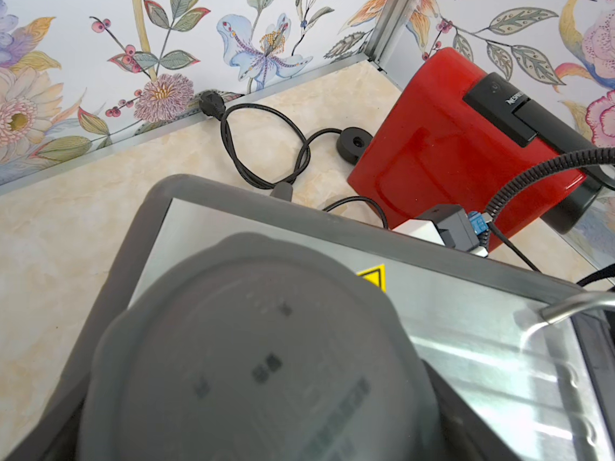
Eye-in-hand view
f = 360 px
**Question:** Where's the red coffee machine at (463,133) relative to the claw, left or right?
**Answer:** Right

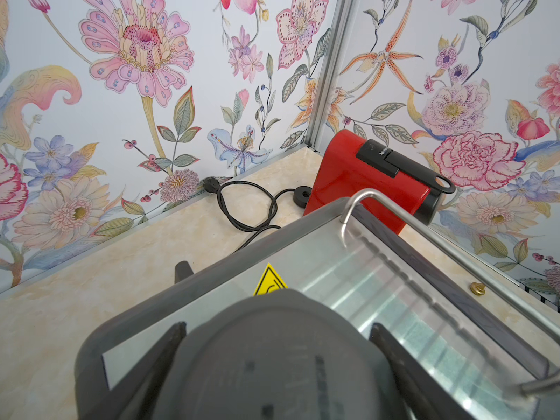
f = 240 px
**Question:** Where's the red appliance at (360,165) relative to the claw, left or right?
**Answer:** Right

